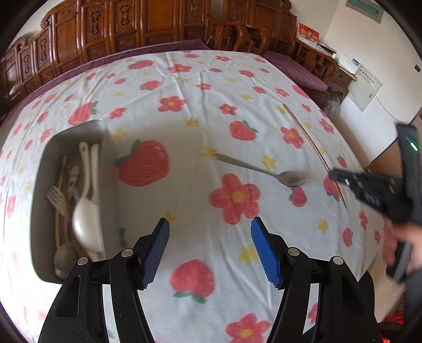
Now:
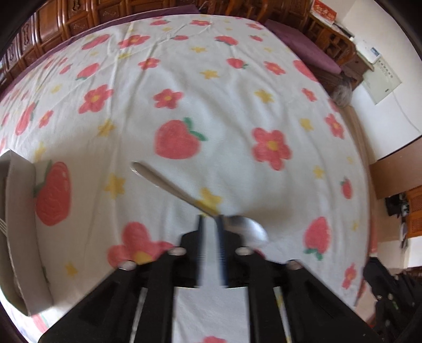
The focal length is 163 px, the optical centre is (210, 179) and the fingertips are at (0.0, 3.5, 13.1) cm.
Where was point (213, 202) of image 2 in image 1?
[271, 162]
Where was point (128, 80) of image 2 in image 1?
[194, 95]
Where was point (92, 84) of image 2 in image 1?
[162, 94]
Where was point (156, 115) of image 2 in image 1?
[225, 118]
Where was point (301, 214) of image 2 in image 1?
[318, 173]
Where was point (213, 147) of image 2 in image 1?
[262, 135]
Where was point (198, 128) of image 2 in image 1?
[252, 126]
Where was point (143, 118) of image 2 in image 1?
[217, 118]
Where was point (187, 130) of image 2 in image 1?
[246, 127]
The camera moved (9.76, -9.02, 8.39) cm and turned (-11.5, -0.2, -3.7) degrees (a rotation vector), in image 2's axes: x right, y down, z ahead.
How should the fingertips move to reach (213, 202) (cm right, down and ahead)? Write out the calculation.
Match in image 1: (271, 162)
Lens distortion: small
Without the rotation = (271, 162) rotated by (11.5, 0.2, 3.7) degrees = (276, 132)
Shift in y = 132 - 202 = -70 px
Pixels from centre = 132 - 179 = -47 px
Depth = (focal length · move down - pixels from centre · move ahead) / shift = (163 · (-9.02) - (-47) · 8.39) / (-70) = (-1470.26 - (-394.33)) / (-70) = -1075.93 / (-70) = 15.4 cm
Right of the camera = (x - centre x) · depth / focal length = (213 - 210) · 15.4 / 163 = 0.3 cm
Down from the camera = (y - centre y) · depth / focal length = (202 - 179) · 15.4 / 163 = 2.2 cm
From the fingertips = (right, down, depth) - fingertips = (0.3, 2.2, 15.4) - (0.0, 3.5, 13.1) = (0.3, -1.3, 2.3) cm
Would the fingertips close on that exact spot? no
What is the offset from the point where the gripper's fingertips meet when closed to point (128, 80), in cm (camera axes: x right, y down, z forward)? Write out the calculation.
Match in image 1: (194, 95)
Lens distortion: too large to triangulate
Depth ≈ 17.8 cm
Right of the camera ≈ -11.7 cm
Down from the camera ≈ -14.1 cm
From the fingertips = (right, down, depth) - fingertips = (-11.7, -14.1, 17.8) - (0.0, 3.5, 13.1) = (-11.7, -17.6, 4.7) cm
Would the fingertips close on that exact spot? no
